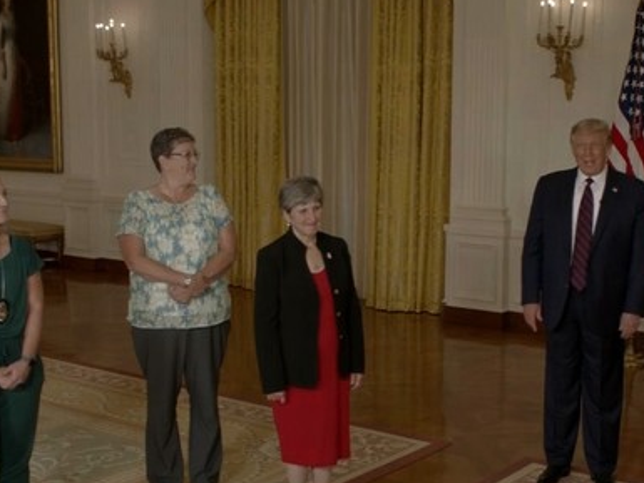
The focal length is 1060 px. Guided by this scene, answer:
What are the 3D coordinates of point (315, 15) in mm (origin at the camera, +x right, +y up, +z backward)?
(-48, 2158, -10380)

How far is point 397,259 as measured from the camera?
9797 mm

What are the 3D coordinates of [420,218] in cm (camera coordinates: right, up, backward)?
(90, 21, -962)

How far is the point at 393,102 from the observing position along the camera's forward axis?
9696 millimetres

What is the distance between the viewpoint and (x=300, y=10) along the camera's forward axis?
1051cm

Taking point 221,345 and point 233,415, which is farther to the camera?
point 233,415

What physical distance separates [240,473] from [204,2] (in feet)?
22.1

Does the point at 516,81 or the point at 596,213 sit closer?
the point at 596,213

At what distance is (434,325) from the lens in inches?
363

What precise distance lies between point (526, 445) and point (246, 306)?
16.3ft

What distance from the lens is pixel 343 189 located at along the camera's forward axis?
1048 cm

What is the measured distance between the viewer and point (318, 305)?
4.23 meters

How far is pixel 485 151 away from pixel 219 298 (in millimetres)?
4745

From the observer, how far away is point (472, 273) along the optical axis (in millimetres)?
9173

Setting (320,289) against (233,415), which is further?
(233,415)

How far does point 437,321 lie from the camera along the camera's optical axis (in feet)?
30.8

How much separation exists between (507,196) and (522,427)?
129 inches

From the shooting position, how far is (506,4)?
8852 millimetres

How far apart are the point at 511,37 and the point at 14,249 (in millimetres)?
5706

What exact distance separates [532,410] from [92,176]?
7257 millimetres

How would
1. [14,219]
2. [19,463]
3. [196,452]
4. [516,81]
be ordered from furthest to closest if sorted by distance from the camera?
[14,219], [516,81], [196,452], [19,463]

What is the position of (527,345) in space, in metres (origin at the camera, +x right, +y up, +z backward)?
(1.65, -0.83, -8.36)

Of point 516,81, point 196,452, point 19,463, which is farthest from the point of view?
point 516,81
